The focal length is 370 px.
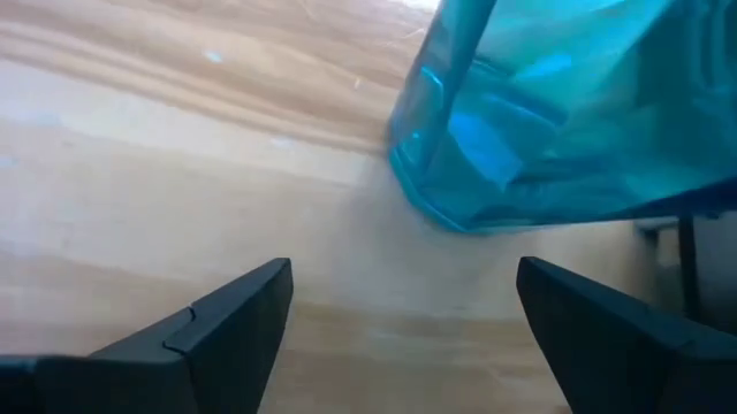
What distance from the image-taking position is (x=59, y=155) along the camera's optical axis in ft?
0.344

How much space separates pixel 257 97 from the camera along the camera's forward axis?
12.0cm

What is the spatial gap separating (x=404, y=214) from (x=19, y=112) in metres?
0.116

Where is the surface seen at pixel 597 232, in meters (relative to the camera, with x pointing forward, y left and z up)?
(0.136, -0.081, -0.009)

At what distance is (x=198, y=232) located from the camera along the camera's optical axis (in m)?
0.108

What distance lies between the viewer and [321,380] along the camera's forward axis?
108mm

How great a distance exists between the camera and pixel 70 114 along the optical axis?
0.352 feet

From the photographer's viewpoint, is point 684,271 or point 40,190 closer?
point 40,190

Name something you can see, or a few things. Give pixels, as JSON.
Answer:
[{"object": "cup", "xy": [563, 115]}]

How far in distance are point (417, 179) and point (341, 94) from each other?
0.040 m

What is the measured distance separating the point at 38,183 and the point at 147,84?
0.041 metres

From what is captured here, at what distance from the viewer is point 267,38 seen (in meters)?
0.125

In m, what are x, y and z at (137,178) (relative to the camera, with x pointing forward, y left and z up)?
(0.108, 0.069, 0.009)

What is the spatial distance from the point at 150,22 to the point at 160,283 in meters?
0.082

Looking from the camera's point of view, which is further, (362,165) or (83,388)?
(362,165)

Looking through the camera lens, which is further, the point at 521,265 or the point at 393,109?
the point at 393,109

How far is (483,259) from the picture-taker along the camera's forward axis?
0.125 m

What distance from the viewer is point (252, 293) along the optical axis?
8.1cm
